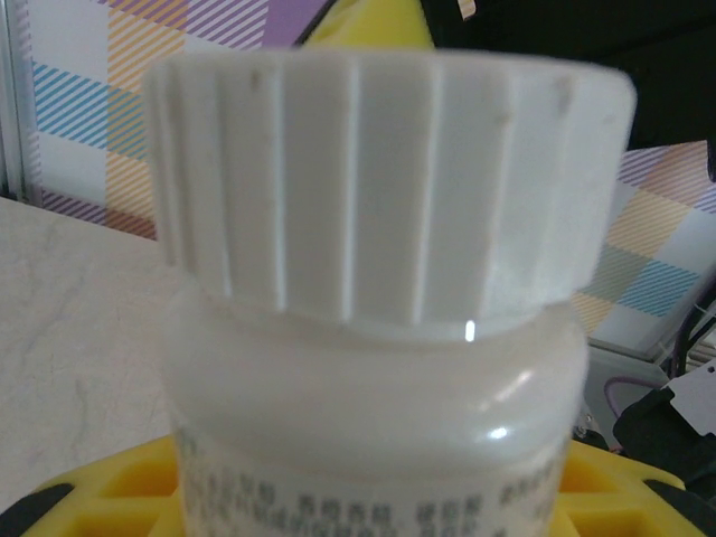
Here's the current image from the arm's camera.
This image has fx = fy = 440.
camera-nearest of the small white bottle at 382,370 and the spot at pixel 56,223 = the small white bottle at 382,370
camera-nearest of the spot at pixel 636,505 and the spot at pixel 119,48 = the spot at pixel 636,505
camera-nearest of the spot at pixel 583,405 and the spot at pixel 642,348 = the spot at pixel 583,405
